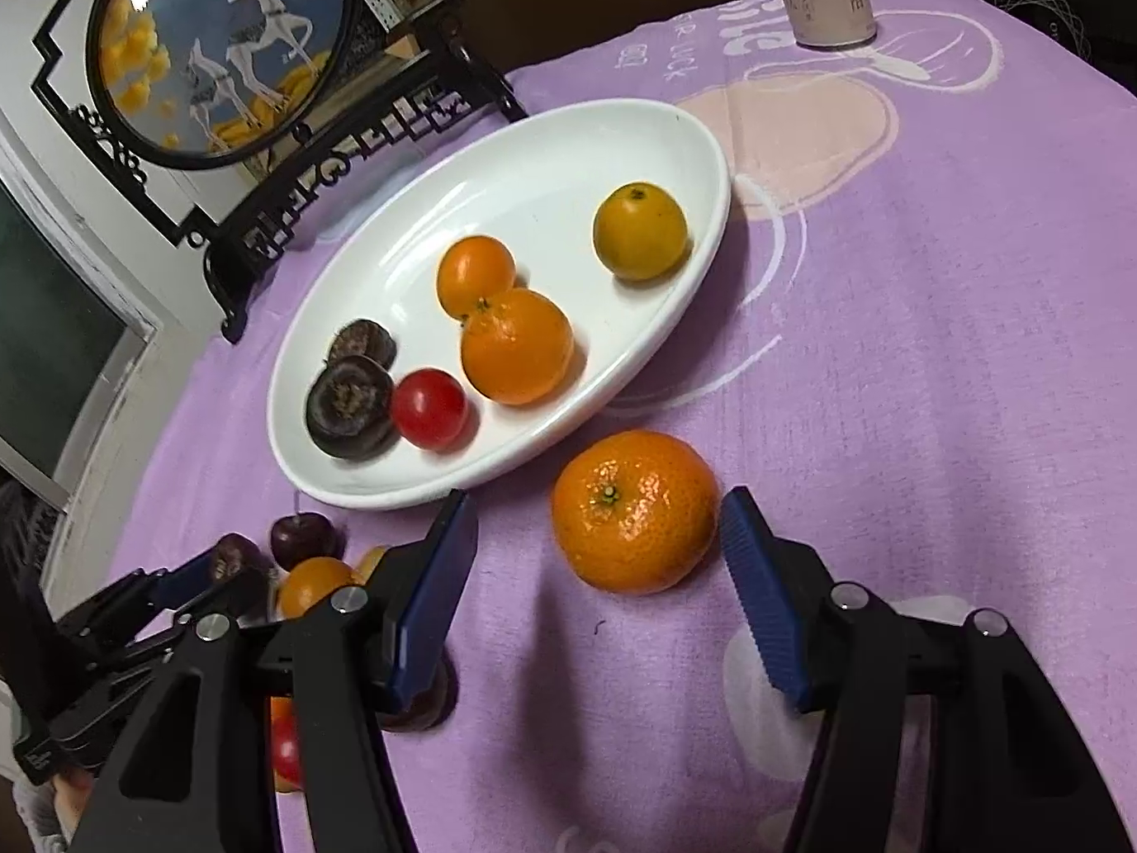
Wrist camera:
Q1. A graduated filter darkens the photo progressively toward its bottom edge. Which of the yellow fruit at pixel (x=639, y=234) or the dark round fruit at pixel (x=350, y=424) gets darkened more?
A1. the dark round fruit

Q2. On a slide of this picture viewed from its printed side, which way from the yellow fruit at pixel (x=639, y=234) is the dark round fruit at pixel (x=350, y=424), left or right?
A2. left

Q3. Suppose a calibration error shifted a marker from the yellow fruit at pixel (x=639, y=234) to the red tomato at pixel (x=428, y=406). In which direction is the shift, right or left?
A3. left

